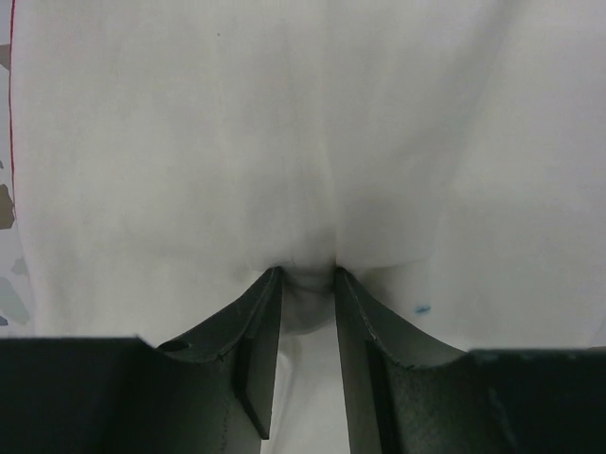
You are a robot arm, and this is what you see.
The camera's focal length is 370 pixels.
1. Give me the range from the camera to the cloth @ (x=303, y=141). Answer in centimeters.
Looks like 14.0 cm.
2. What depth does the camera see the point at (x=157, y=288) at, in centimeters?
Roughly 17.1 cm from the viewpoint.
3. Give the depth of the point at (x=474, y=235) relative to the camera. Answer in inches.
The point at (x=474, y=235) sits about 5.6 in away.
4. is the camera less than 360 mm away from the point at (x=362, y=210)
yes
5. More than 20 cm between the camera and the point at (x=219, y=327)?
no
